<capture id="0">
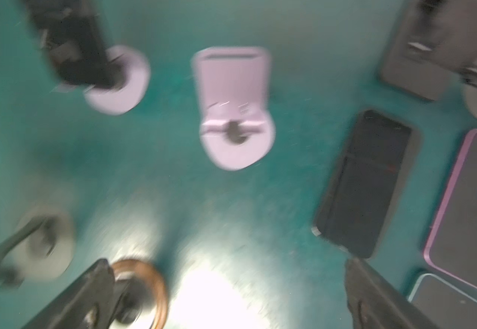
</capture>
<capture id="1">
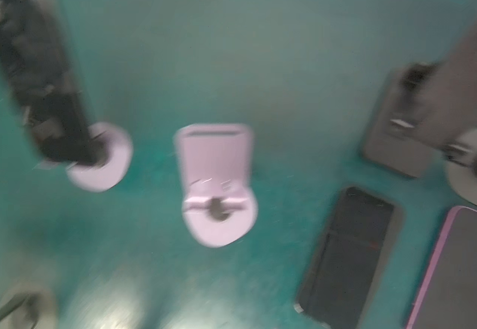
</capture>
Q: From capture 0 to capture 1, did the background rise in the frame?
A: no
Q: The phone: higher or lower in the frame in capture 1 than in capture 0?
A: lower
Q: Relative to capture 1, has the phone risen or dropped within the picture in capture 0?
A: risen
